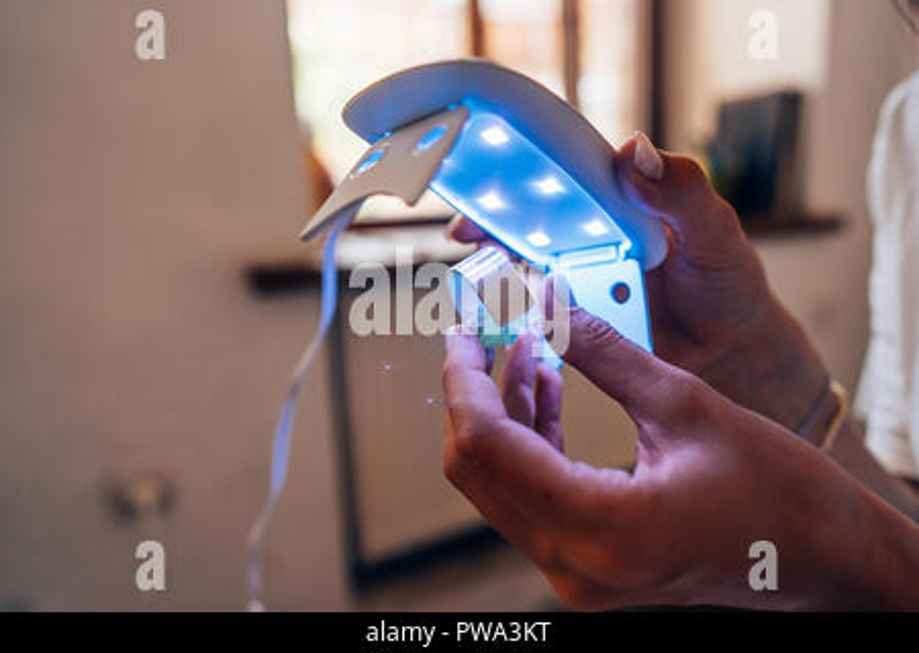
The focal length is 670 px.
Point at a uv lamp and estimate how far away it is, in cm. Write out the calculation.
Pixel: (505, 178)
Opposite edges: (362, 92), (656, 264)
Size in the image = √((656 - 362)² + (264 - 92)²) = 341 px
Actual size ≈ 12.0 cm
Distance = focal length · actual size / size in the image = 670 · 12.0 / 341 = 23.6 cm
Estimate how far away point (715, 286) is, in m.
0.332
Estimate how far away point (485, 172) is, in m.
0.241
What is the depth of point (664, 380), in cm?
23.1
